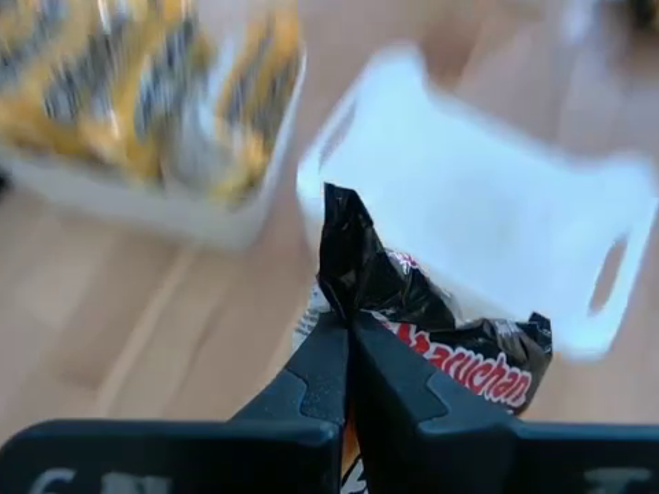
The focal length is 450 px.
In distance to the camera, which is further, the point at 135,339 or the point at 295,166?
the point at 295,166

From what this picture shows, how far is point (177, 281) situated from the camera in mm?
309

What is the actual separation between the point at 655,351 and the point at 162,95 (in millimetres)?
376

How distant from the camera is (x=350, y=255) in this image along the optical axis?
10.7 cm

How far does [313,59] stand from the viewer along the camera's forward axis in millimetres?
403

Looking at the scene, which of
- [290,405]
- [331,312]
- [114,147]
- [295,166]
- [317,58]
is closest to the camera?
[290,405]

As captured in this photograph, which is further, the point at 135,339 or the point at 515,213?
the point at 515,213

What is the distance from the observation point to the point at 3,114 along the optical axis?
0.224 m

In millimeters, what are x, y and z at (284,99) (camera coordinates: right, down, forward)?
(-28, -92, 278)

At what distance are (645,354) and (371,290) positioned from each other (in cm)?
31.4

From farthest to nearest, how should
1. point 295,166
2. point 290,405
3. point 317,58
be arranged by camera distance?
point 317,58
point 295,166
point 290,405

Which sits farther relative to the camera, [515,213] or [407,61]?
[407,61]

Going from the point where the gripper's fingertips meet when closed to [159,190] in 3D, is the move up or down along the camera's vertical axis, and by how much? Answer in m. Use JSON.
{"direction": "up", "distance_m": 0.054}

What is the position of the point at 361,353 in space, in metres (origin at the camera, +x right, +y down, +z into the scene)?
(0.006, 0.020, 0.085)

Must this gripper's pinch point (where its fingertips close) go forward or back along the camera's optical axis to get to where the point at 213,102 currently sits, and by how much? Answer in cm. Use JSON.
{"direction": "forward", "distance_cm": 13.8}

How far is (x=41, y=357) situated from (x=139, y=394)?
7.0 cm

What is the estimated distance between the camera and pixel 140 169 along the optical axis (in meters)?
0.244

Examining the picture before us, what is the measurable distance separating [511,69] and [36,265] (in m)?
0.433

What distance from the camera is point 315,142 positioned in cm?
36.0

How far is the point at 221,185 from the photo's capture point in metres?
0.242

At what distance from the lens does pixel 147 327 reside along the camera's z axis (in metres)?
0.294

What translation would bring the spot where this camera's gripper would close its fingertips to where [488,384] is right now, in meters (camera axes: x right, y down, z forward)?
(0.044, 0.021, 0.025)

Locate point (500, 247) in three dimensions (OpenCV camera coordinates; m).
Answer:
(0.130, 0.001, 0.349)

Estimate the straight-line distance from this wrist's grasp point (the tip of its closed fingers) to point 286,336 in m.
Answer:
0.200

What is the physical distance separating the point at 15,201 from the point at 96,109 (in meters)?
0.147

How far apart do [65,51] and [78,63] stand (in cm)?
1.2

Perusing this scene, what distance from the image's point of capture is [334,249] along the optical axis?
0.107m
